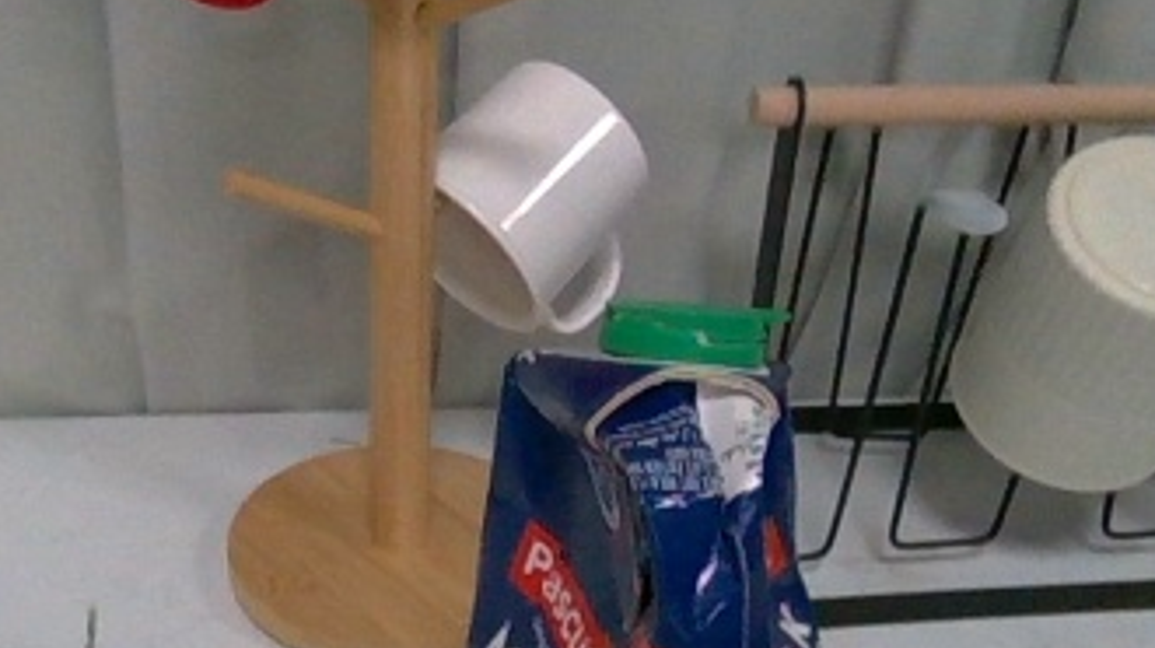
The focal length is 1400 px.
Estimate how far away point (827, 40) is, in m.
0.524
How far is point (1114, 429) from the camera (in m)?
0.441
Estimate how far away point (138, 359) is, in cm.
58.3
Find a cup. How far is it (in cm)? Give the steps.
Pixel: (544, 166)
Endpoints: (540, 64), (540, 327)
Size in the image = 327 - 64 = 263 px
Physical size ≈ 8.8 cm
Depth = focal length · physical size / size in the image = 1400 · 8.8 / 263 = 46.8 cm
